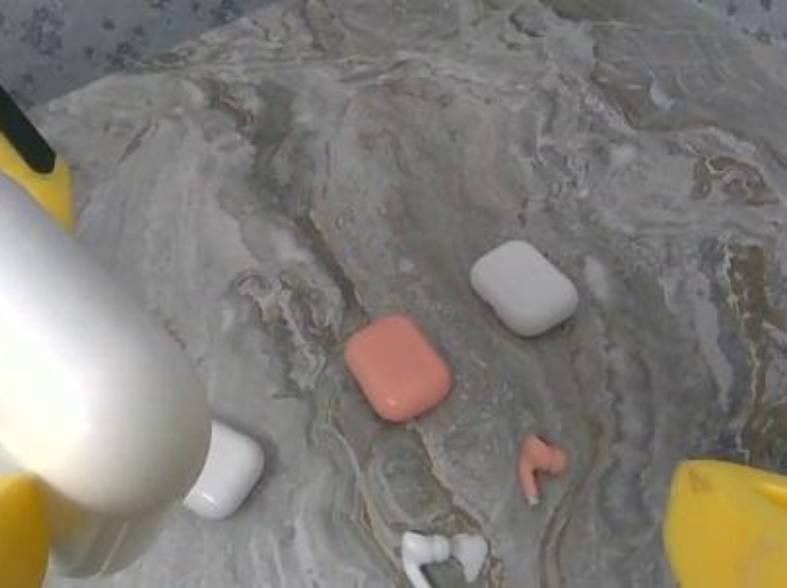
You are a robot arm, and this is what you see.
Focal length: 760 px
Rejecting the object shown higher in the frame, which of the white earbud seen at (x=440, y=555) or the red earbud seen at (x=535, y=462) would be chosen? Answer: the white earbud
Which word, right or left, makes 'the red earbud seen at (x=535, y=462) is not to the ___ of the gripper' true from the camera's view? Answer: left
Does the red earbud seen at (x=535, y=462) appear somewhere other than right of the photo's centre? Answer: no
